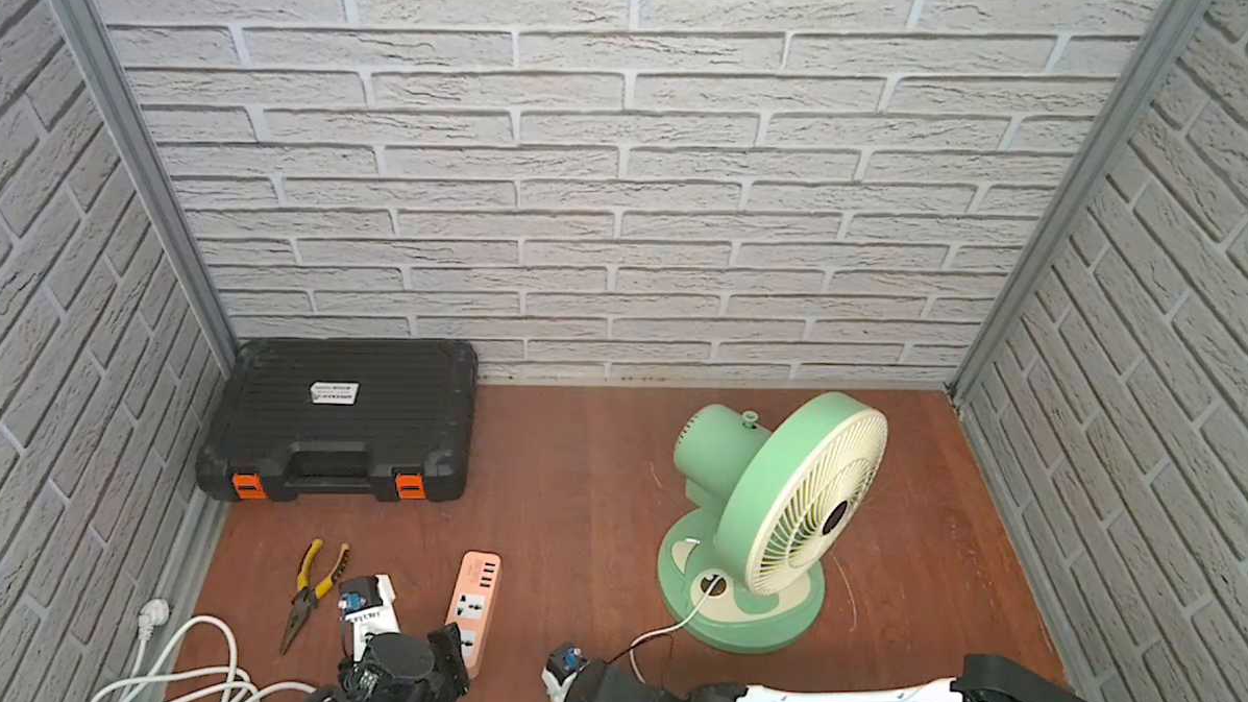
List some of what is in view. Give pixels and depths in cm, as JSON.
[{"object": "yellow handled pliers", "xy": [299, 610], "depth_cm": 96.2}, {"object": "black plastic tool case", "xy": [310, 414], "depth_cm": 109.5}]
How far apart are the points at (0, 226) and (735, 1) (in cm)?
78.5
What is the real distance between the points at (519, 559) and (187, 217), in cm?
64.7
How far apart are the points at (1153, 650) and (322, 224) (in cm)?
116.3
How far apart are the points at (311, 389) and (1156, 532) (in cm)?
109.4
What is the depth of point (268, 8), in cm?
83.3
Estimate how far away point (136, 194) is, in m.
0.964
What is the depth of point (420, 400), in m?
1.107
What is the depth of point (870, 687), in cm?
91.8
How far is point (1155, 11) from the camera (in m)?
0.828
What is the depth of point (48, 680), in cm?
80.9
